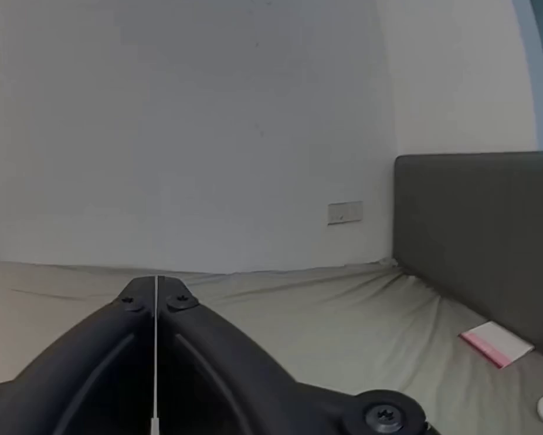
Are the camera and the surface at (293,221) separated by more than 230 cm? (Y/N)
N.
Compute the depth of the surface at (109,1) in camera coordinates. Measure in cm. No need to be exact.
119
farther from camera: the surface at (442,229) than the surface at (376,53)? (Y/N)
N.
